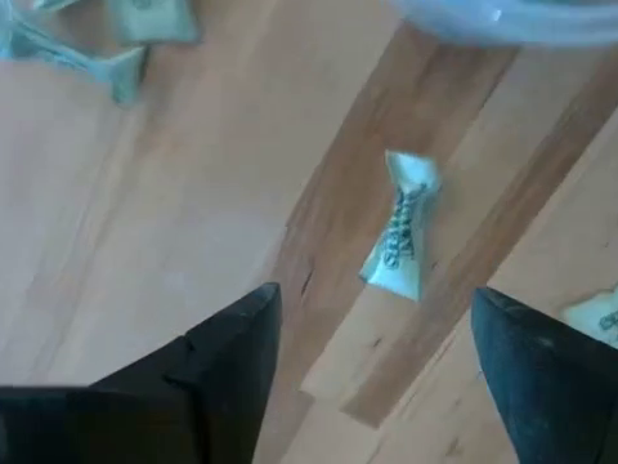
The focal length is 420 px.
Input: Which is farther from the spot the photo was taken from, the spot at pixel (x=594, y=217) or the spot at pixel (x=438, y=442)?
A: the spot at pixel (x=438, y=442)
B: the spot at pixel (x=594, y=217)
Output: A
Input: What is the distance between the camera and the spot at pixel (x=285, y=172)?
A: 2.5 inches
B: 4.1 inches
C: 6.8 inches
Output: C
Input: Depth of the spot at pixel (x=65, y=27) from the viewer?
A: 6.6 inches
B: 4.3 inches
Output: A
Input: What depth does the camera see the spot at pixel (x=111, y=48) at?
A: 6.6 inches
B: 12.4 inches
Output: A
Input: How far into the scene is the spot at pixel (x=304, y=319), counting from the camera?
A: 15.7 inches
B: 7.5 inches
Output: B
